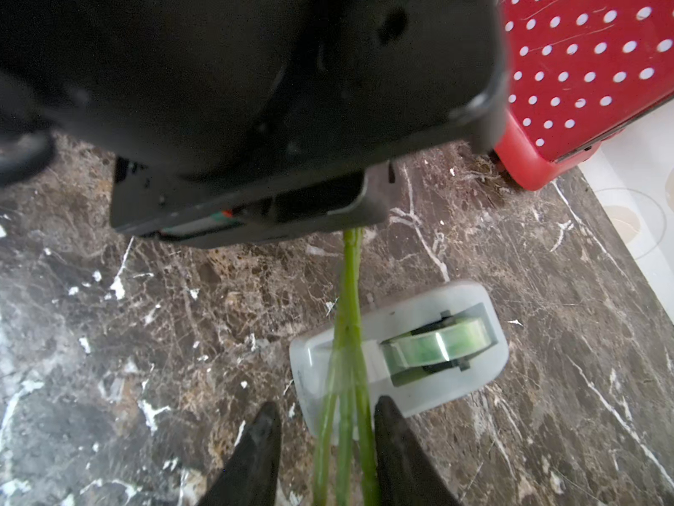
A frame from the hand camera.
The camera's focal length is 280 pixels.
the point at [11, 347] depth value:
0.113 m
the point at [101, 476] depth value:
0.114 m
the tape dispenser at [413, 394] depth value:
0.148 m
